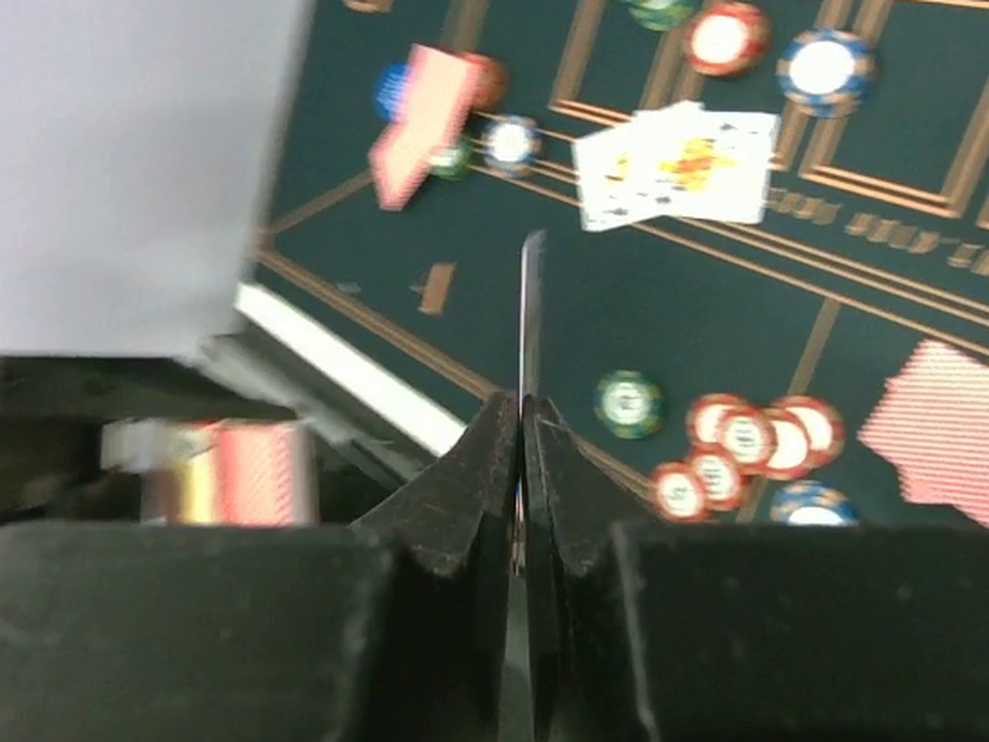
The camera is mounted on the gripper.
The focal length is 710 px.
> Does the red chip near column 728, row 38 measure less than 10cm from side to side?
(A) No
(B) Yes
(B) Yes
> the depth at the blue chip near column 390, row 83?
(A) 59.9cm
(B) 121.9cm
(A) 59.9cm
